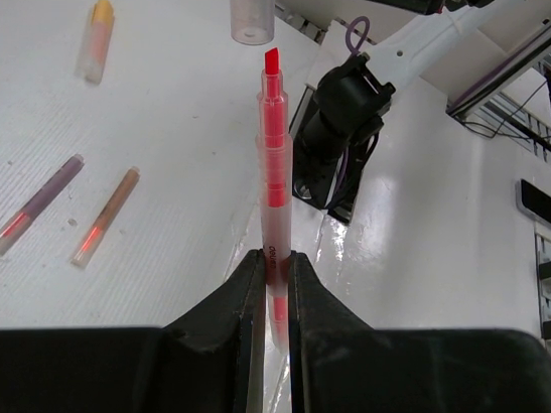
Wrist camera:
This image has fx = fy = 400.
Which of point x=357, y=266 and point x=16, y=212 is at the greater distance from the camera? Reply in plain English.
As for point x=357, y=266 and point x=16, y=212, the farther away is point x=357, y=266.
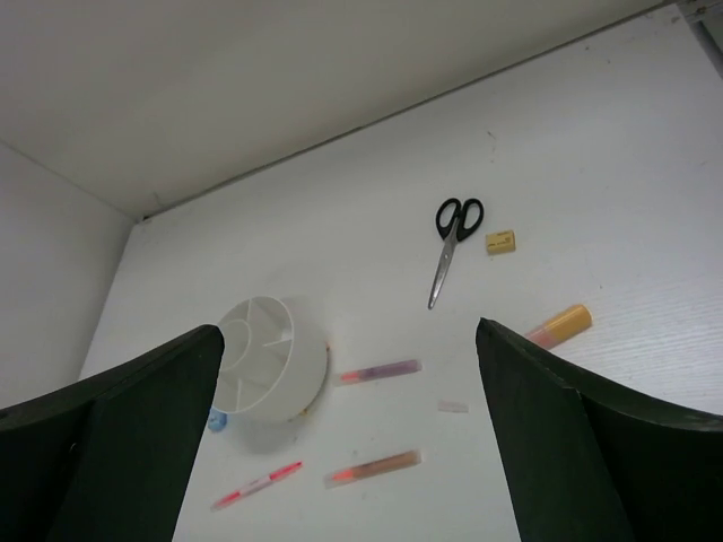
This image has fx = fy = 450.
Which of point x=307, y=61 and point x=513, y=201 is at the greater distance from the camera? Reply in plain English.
As for point x=307, y=61 and point x=513, y=201, the farther away is point x=307, y=61.
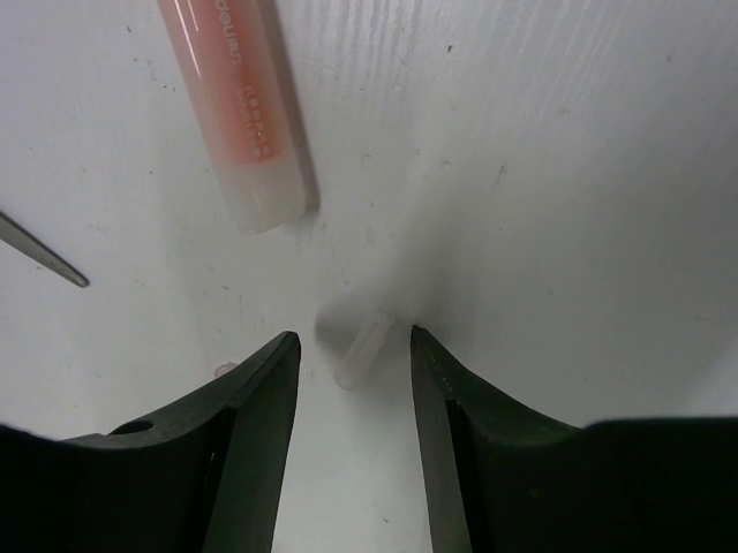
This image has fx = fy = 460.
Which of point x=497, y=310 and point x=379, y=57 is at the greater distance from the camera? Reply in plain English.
As for point x=497, y=310 and point x=379, y=57, the farther away is point x=497, y=310.
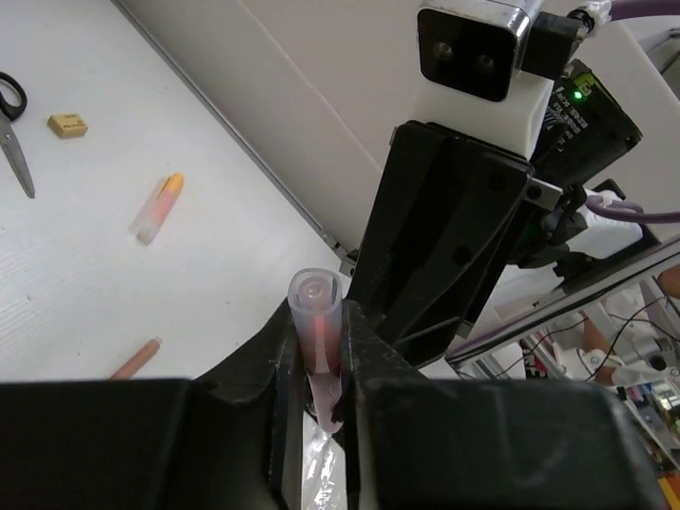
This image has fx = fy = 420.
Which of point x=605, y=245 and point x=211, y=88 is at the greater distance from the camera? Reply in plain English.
As for point x=605, y=245 and point x=211, y=88, the farther away is point x=211, y=88.
